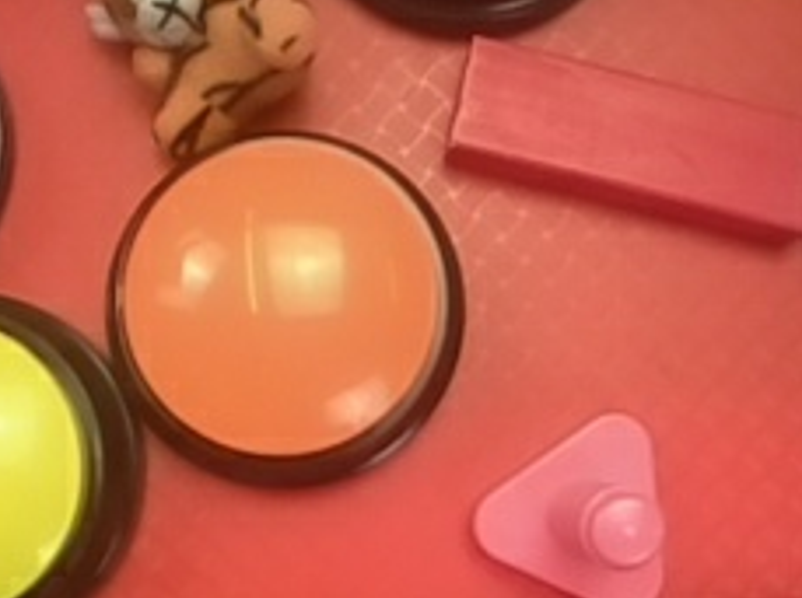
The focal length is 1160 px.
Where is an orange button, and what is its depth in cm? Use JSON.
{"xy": [292, 295], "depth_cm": 26.5}
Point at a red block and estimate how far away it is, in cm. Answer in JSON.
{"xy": [632, 138], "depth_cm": 28.6}
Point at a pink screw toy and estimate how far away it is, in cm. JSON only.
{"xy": [590, 515], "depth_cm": 27.9}
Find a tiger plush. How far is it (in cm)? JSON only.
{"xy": [201, 19], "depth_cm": 27.2}
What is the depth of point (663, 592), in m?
0.295
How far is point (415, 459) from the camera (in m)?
0.295
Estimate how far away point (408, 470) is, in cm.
29.5
